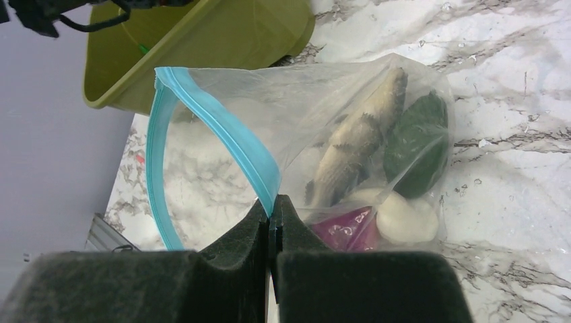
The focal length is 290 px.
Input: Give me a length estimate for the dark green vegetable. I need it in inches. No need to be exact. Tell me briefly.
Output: The longest visible dimension of the dark green vegetable is 4 inches.
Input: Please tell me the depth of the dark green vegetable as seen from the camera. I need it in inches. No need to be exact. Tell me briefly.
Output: The dark green vegetable lies at roughly 11 inches from the camera.
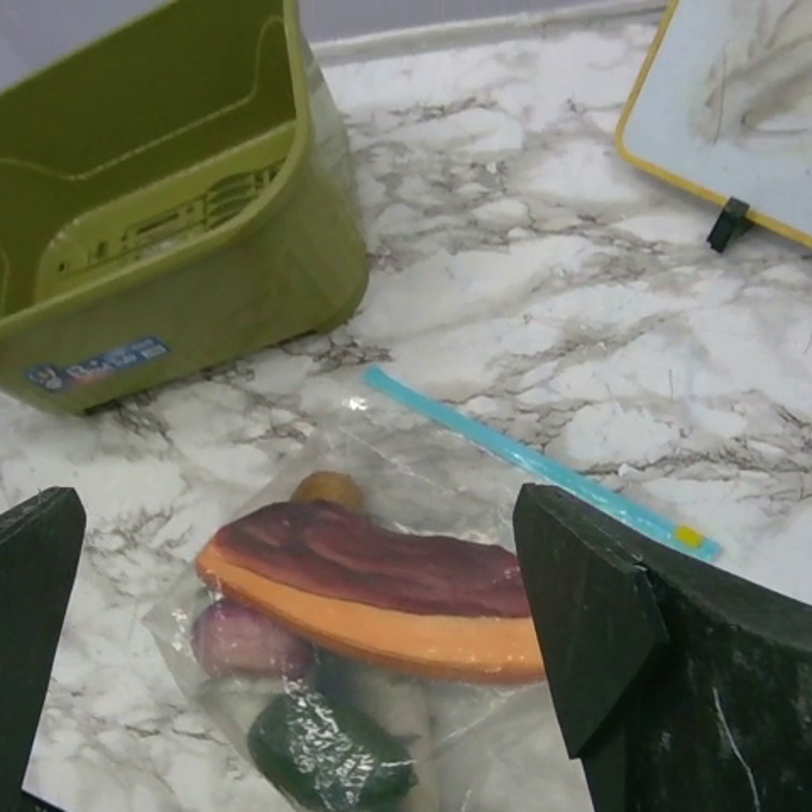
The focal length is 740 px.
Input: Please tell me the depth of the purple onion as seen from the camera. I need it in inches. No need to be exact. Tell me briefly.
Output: The purple onion lies at roughly 17 inches from the camera.
